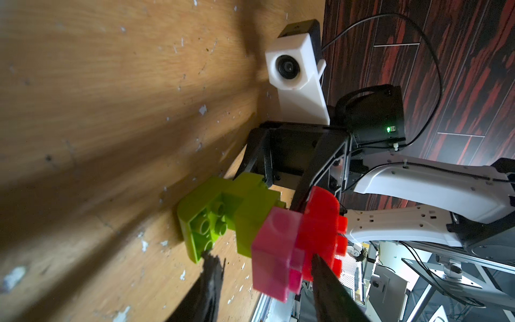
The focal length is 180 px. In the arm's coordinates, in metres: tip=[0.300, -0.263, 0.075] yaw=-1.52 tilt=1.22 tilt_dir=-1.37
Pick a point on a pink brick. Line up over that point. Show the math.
Pink brick: pixel (275, 245)
Spot straight below the gripper: (264, 265)
Error right in the image ≈ 0.001 m
Error up in the image ≈ 0.013 m
Image right, in the arm's axes = (cos(yaw), sin(yaw)) = (cos(-1.52), sin(-1.52)) = (0.051, -0.999)
Image up, in the arm's axes = (-sin(yaw), cos(yaw)) = (0.999, 0.051)
Move = error right · image right + error up · image up = 0.001 · (0.051, -0.999) + 0.013 · (0.999, 0.051) = (0.013, 0.000) m
New position = tip + move = (0.300, -0.263) + (0.013, 0.000) = (0.313, -0.263) m
Distance to move = √(0.013² + 0.000²) = 0.013 m
Lined up before moving (within 0.02 m)? 0.013 < 0.02, so yes
